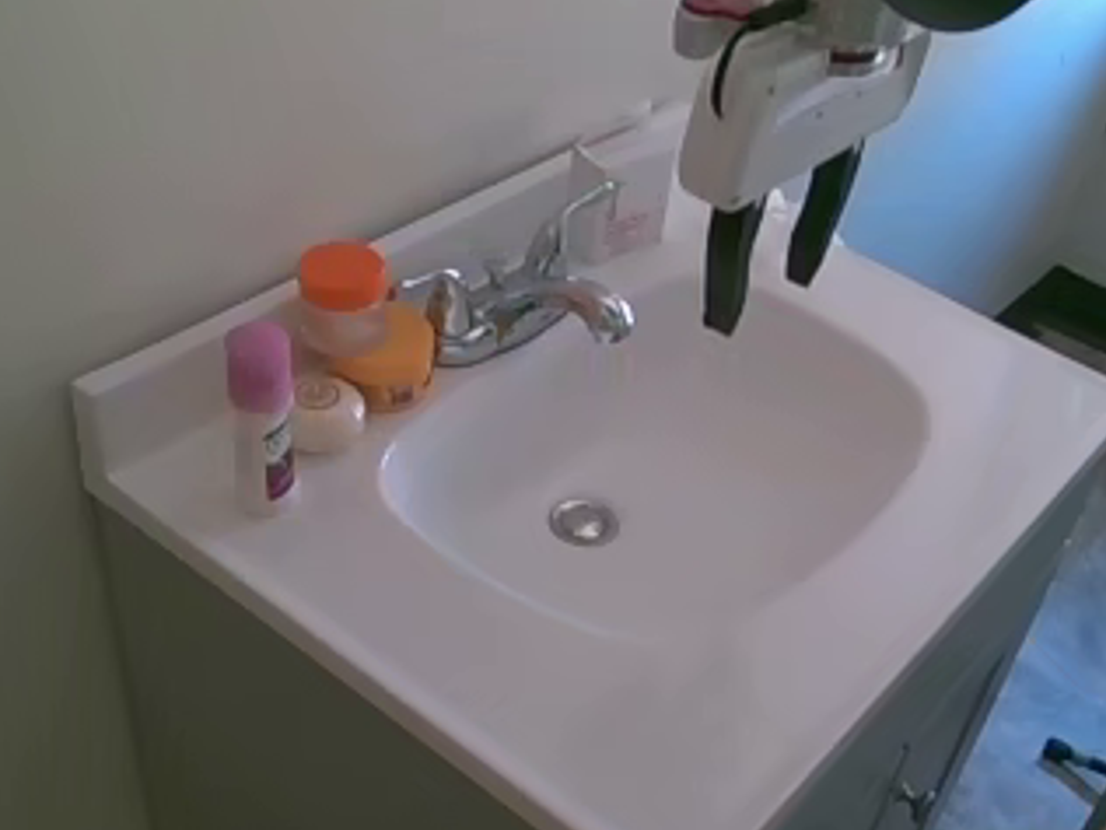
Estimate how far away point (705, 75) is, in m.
0.673
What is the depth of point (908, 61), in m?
0.786
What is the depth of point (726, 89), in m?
0.663
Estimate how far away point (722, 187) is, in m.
0.688
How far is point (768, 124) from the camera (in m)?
0.685
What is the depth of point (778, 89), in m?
0.674
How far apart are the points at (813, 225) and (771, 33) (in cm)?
17.5
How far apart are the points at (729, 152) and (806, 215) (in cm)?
16.4
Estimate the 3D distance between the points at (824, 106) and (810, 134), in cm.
1.6
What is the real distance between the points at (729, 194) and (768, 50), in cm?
7.1
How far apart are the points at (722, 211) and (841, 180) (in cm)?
10.7
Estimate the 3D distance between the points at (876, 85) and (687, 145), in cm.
14.4
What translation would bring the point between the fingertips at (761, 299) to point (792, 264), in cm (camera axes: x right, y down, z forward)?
2.2, -2.6, 2.3
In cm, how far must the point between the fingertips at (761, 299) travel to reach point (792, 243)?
4.6
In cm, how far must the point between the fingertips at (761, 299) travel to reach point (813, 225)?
5.5
